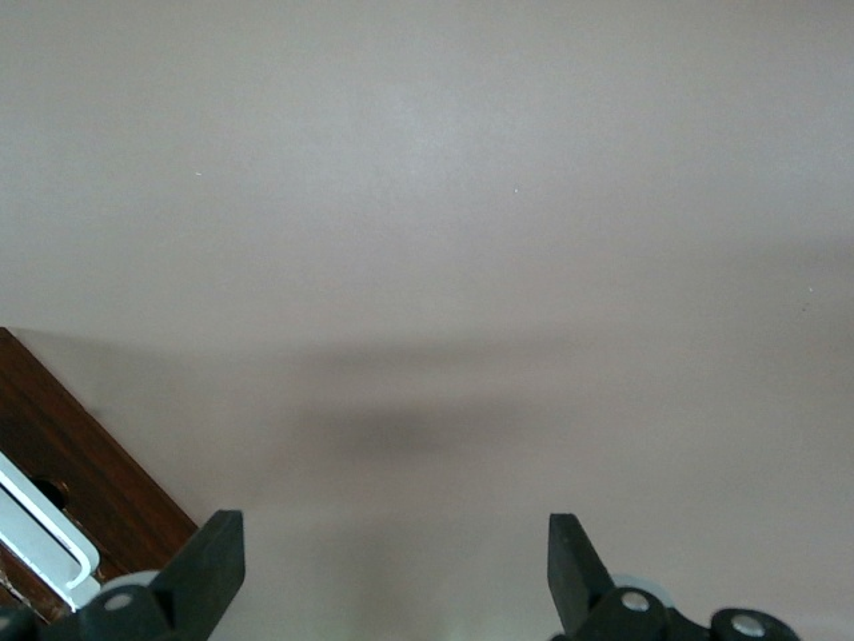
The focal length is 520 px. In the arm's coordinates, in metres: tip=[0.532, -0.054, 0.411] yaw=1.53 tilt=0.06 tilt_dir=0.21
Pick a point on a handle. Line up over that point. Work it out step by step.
Handle: at (42, 542)
Where the gripper would land: (411, 295)
Gap right in the image ≈ -0.312 m
Gap up in the image ≈ -0.183 m
Image right, in the arm's axes = (cos(yaw), sin(yaw)) = (cos(1.53), sin(1.53)) = (0.041, 0.999)
Image up, in the arm's axes = (-sin(yaw), cos(yaw)) = (-0.999, 0.041)
Move = gap right * image right + gap up * image up = -0.312 * (0.041, 0.999) + (-0.183) * (-0.999, 0.041) = (0.170, -0.319) m
New position = tip + move = (0.532, -0.054) + (0.170, -0.319) = (0.702, -0.373) m
Length of the move = sqrt(0.170^2 + (-0.319)^2) = 0.361 m
Already lined up (within 0.02 m)? 0.361 >= 0.02, so no
